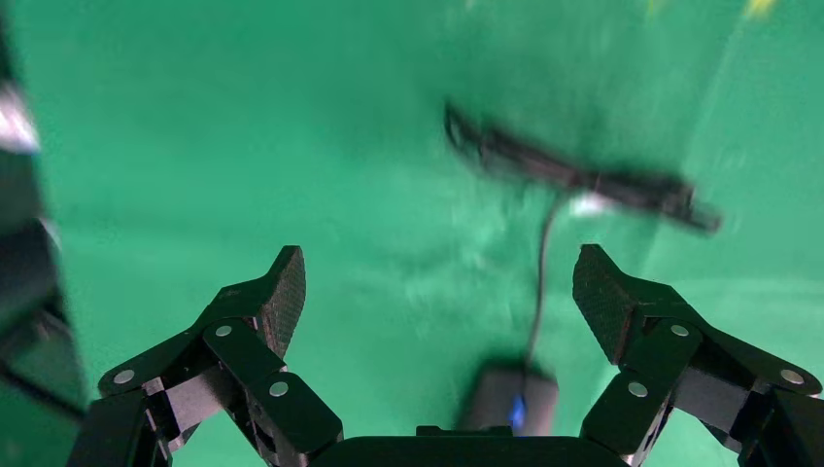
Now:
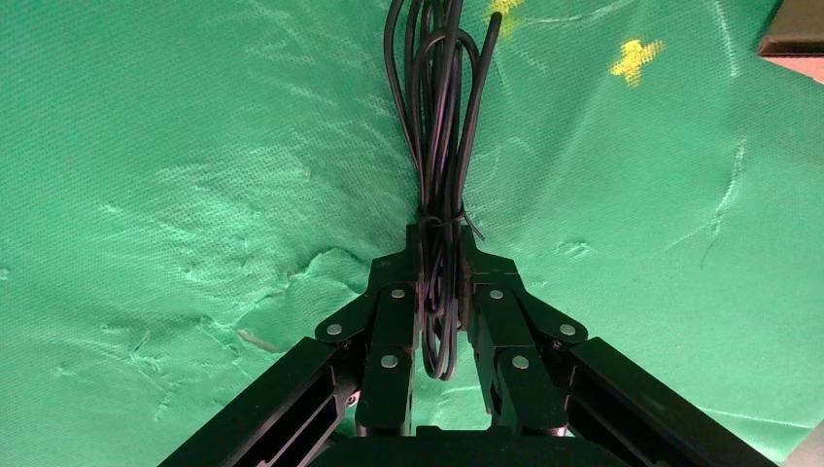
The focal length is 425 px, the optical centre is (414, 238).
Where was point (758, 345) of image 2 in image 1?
out of view
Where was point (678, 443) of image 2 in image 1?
on the gripper
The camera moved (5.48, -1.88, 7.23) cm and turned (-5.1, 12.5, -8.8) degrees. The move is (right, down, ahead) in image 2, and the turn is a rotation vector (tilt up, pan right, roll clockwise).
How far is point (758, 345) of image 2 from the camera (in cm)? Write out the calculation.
In image 1: out of view, so can't triangulate
Estimated depth ≈ 22.3 cm
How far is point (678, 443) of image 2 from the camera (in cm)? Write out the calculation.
In image 1: it moves with the camera, so can't triangulate
Estimated depth ≈ 7.1 cm
